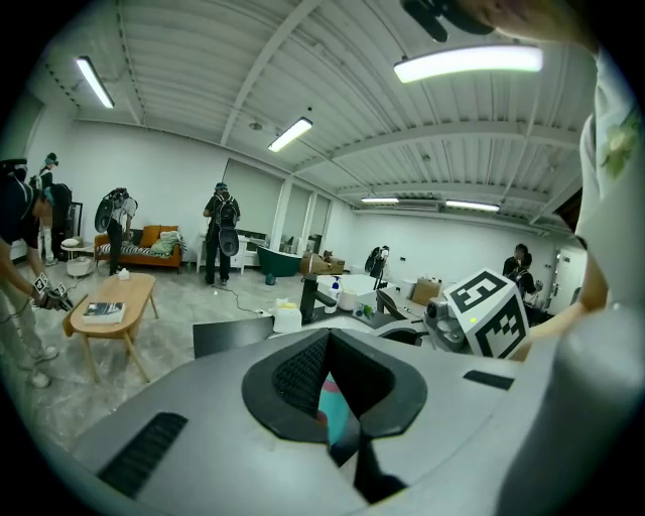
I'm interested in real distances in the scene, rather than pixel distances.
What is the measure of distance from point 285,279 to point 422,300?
11.691ft

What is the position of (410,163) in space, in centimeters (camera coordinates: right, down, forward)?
(162.7, -179.0, 243.4)

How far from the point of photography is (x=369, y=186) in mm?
3923

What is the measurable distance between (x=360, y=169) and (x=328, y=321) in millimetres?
3573

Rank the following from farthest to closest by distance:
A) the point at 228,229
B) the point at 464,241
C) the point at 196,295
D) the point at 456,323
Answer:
the point at 464,241
the point at 228,229
the point at 196,295
the point at 456,323

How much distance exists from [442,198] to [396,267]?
250.6cm

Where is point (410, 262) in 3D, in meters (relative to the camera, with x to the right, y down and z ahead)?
(2.660, 0.184, 4.413)

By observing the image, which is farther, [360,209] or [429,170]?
[360,209]

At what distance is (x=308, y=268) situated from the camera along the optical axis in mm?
4180

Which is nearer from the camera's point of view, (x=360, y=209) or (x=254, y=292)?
(x=254, y=292)

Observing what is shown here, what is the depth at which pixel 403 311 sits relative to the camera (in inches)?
112.66

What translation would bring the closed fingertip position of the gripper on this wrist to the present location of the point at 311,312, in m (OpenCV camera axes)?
(-0.064, 0.173, 0.476)

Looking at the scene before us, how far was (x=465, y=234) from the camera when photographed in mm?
3355

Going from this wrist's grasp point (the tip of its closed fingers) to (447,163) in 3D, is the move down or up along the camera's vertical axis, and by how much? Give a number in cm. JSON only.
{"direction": "up", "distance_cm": 168.6}

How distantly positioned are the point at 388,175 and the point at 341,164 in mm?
1136

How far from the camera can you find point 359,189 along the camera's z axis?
4123 mm

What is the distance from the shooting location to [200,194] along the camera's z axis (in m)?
2.595

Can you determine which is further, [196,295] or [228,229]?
[228,229]

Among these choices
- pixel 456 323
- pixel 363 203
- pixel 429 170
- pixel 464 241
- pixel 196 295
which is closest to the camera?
pixel 456 323

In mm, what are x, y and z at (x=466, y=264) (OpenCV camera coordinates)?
(3873, 218, 3323)

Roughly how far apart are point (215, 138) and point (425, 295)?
20.382ft

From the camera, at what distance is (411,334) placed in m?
0.163

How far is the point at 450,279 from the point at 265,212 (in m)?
5.482

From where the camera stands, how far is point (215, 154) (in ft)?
8.449

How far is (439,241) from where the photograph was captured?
3.835 meters

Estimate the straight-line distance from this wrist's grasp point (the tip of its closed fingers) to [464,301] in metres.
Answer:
0.153

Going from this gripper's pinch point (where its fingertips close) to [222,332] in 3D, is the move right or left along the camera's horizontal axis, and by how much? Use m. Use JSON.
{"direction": "left", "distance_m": 0.312}
